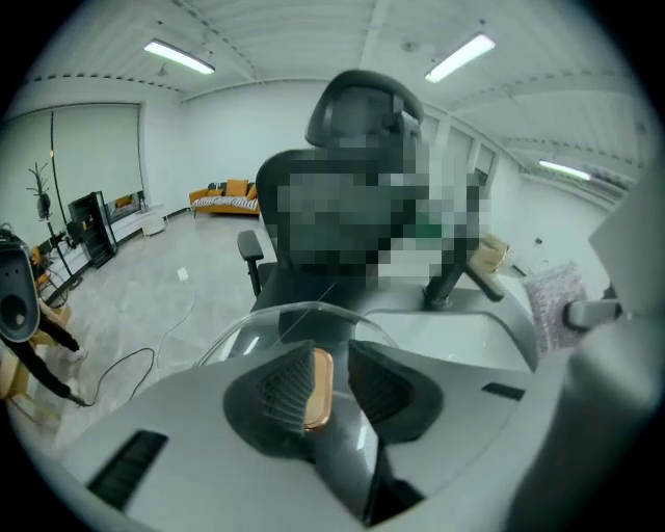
So how far away from us is the point at (251, 200) in this picture?
Answer: 99.4 in
Distance of the point at (230, 179) from the lens?
Answer: 103.4 in
Determine the distance from the point at (230, 179) to the point at (216, 298).
Answer: 107.4 in
